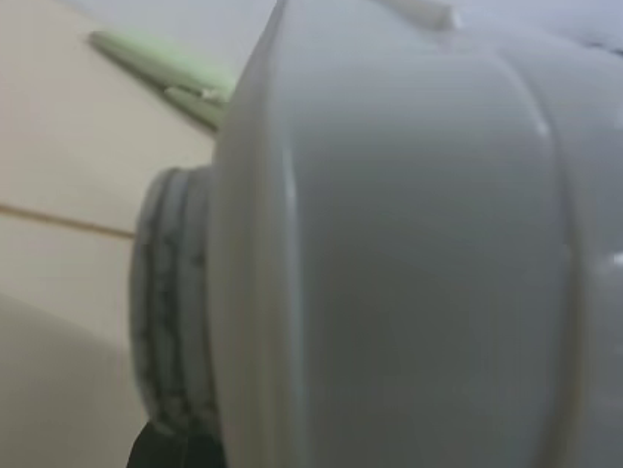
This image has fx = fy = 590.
Input: Checking: how far is point (318, 453) from my camera right now (millimetres)? Format: JSON
Output: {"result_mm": 49}
Input: Estimate how far point (312, 350) lies from point (349, 22) in the physical scene. Answer in millimetres. Format: JSON
Output: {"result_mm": 43}
Input: Distance from camera: which is greater, point (406, 442) or point (349, 22)? Format: JSON
Output: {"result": "point (349, 22)"}
Input: How much distance separates the camera from point (312, 350) (millimetres)? Format: JSON
Output: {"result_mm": 49}
Input: Please report the distance between the lens and point (323, 139). Answer in millimetres. Format: JSON
Output: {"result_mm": 54}
Input: How far into the scene is point (617, 409), counting from the camera (millimetres)? Format: JSON
Output: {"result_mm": 50}
Input: please estimate depth for point (175, 205)
Answer in millimetres. Format: JSON
Output: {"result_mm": 60}
